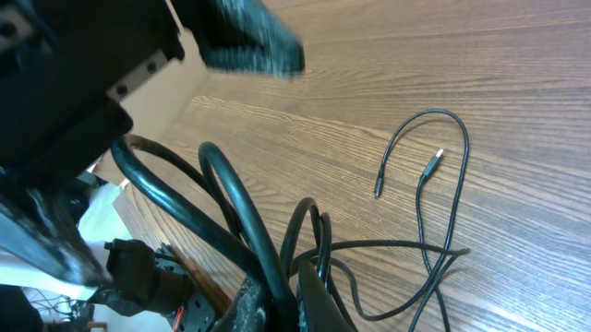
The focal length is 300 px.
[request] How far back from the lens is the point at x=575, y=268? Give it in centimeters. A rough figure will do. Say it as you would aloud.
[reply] Twenty-seven centimetres.
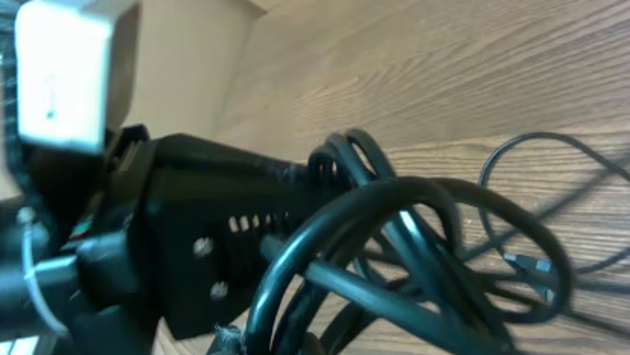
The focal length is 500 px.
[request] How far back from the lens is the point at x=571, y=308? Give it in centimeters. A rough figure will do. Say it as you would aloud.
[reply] Thirty-seven centimetres.
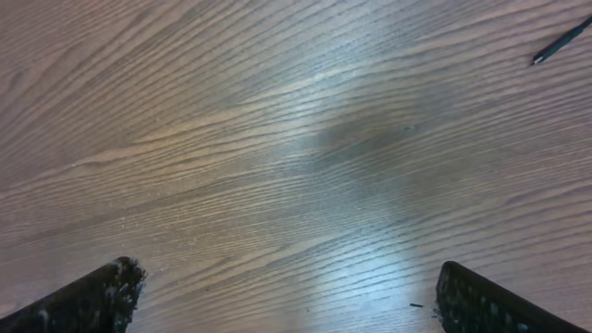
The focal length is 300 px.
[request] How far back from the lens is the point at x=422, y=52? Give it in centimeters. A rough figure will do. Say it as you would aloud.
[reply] Twenty-seven centimetres.
